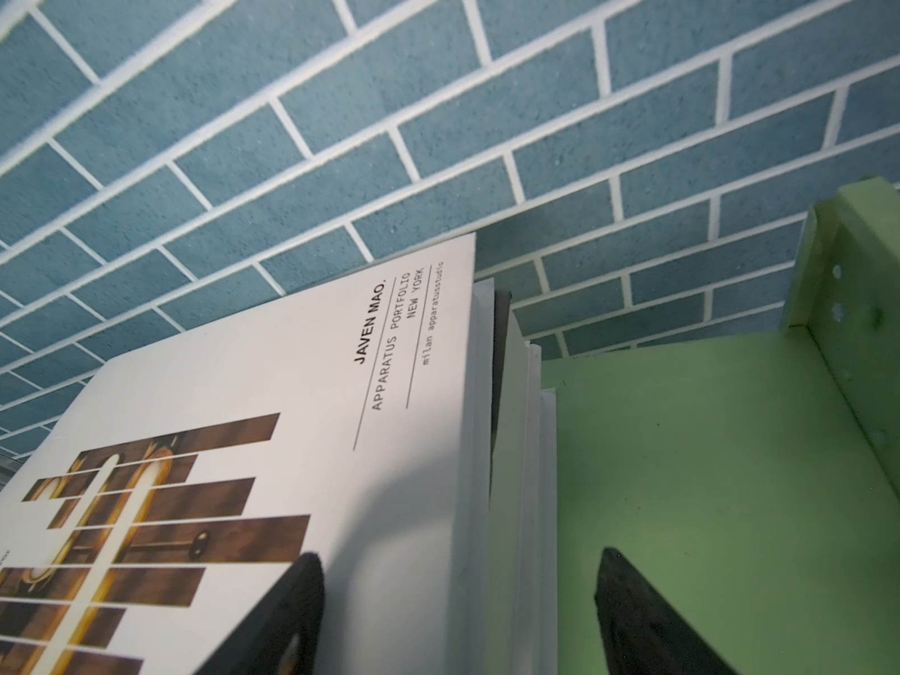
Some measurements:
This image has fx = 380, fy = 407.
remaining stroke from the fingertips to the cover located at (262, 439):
5.8 cm.
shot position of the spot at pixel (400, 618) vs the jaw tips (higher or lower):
Lower.
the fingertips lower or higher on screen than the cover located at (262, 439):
Lower.
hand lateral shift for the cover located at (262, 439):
7.3 cm to the left.
